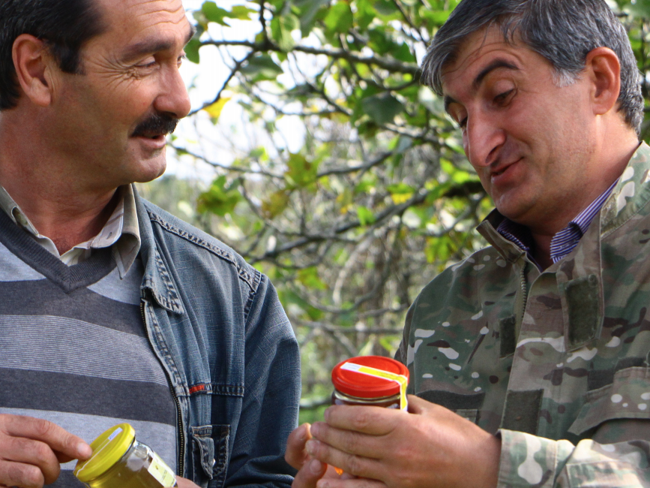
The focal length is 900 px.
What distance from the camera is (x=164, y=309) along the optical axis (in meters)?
2.18

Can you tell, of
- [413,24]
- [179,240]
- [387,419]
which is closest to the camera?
[387,419]

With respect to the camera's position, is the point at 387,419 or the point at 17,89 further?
the point at 17,89

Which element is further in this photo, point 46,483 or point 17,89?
point 17,89

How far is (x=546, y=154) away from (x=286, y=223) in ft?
15.6

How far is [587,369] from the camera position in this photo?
176cm

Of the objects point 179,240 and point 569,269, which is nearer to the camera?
point 569,269

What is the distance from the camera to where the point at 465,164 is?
14.7 ft

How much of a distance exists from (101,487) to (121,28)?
110 centimetres

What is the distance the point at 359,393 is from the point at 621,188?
2.58ft

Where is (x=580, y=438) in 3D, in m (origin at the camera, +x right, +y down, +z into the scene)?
(0.49, 0.37, 1.71)

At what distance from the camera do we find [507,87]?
196 centimetres

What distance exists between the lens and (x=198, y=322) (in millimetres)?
2288

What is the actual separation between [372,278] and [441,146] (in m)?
3.05

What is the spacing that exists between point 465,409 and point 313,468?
1.57 feet

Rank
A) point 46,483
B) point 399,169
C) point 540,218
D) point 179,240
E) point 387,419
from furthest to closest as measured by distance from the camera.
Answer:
point 399,169 → point 179,240 → point 540,218 → point 46,483 → point 387,419

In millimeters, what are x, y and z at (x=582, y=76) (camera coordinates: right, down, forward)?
(560, -363, 1966)

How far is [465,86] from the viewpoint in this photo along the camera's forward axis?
2.03 m

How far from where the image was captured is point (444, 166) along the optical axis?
4.25 m

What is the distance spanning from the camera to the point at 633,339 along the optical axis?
1.70 metres

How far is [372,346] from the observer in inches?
274

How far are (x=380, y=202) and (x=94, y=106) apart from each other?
12.2 ft

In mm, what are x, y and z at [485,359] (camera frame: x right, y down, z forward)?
(361, 259, 2025)
